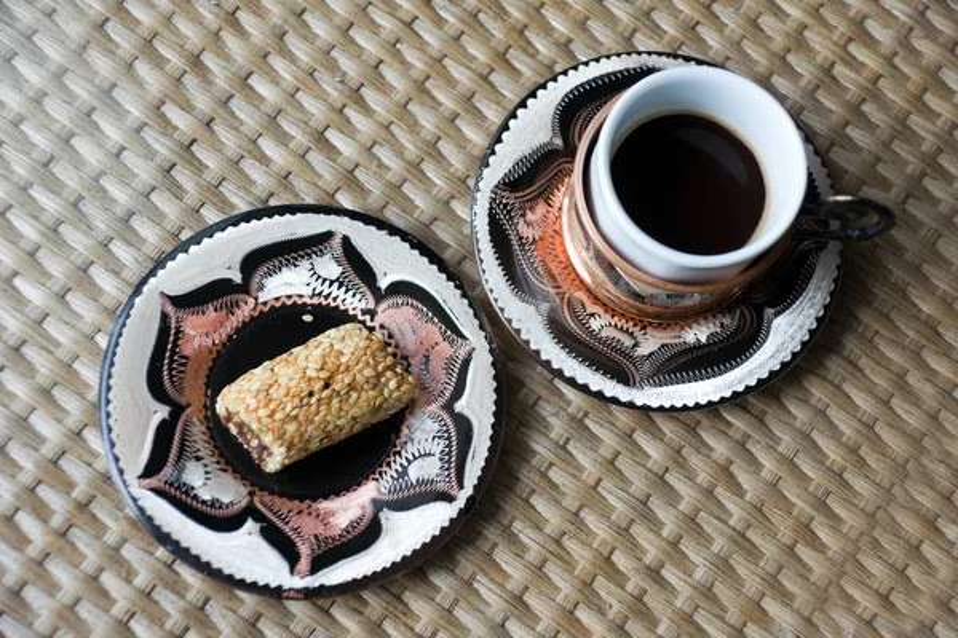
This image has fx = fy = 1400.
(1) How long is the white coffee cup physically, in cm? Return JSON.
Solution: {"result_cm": 8.1}
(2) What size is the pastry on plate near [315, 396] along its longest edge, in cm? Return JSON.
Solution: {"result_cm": 5.2}
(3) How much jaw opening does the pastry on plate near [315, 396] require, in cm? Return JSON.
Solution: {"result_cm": 2.9}
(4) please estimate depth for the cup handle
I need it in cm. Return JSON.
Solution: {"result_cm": 38.3}
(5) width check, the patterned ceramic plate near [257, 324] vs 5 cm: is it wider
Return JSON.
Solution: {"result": true}
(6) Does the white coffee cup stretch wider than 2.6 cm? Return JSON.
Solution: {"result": true}
